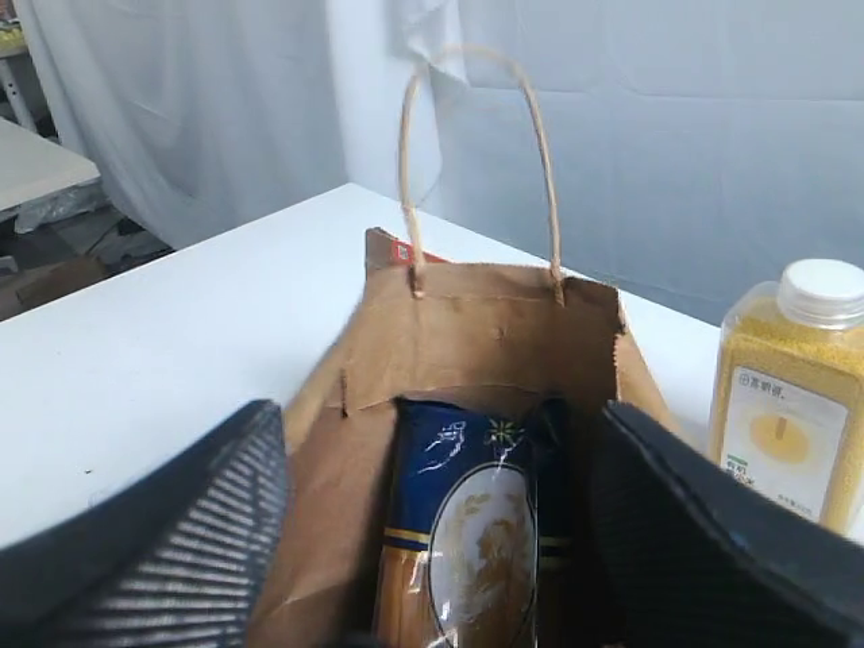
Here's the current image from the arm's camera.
**From the jaws, how far left or right is the yellow-grain jar at (790, 393) in inches? Roughly is fine. Don't use digits.**
Eight inches right

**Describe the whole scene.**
A brown paper bag with a raised twisted handle stands open by a white table, with a shiny blue and orange-brown package inside it. To the right is a clear container of yellow grains with a white lid and a pale label. White fabric hangs behind the table, and two dark ribbed gripper fingers reach in from the bottom of the view.

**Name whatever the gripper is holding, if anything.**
Nothing visible between its jaws.

**Moving forward 18 inches along where it's aimed, does the hand stay short of the yellow-grain jar at (790, 393)? Yes or no?**
No

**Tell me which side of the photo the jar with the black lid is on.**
Right side, but its lid is white.

